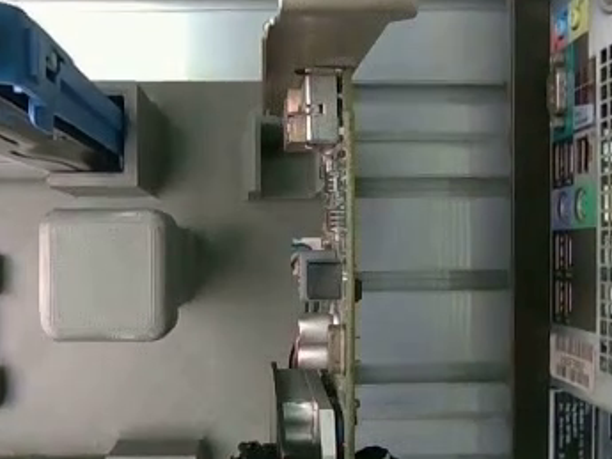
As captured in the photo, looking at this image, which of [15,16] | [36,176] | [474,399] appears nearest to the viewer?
[15,16]

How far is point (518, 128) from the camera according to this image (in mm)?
286

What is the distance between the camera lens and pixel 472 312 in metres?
0.299

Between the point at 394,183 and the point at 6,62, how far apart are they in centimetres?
19.0

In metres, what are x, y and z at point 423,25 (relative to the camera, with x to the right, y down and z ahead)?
(0.049, -0.086, 0.301)

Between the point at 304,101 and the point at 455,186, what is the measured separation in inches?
6.55

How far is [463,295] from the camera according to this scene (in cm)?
29.9

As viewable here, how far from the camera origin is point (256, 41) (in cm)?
29.8

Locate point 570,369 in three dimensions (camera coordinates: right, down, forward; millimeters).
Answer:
(100, 53, 266)

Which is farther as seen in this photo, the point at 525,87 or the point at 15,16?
the point at 525,87

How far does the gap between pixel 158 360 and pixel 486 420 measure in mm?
141

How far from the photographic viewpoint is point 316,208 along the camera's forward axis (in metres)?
0.293

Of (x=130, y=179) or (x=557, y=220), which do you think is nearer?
(x=130, y=179)

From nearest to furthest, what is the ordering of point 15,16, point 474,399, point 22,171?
point 15,16
point 22,171
point 474,399

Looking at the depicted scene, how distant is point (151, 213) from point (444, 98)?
0.601 ft

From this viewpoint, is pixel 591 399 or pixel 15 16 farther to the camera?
pixel 591 399

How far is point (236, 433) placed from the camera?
289 mm

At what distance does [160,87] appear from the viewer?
0.291 meters

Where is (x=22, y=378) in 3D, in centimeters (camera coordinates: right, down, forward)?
(-11.8, 6.2, 28.3)

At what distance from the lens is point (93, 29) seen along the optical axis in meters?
0.296

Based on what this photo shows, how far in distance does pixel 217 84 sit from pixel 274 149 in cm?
4.2

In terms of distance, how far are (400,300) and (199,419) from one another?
3.87 inches

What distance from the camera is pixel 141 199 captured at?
28.9 centimetres
